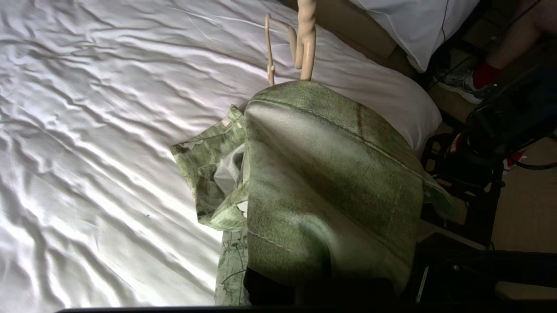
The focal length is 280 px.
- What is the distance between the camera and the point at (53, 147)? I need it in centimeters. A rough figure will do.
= 48
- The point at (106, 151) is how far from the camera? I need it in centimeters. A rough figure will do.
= 49
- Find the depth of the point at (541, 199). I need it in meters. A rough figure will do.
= 1.34
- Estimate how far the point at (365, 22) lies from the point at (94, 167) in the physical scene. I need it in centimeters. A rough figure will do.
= 118
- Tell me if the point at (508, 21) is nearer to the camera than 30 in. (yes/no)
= No.
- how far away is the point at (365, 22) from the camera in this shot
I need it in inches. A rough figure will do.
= 48
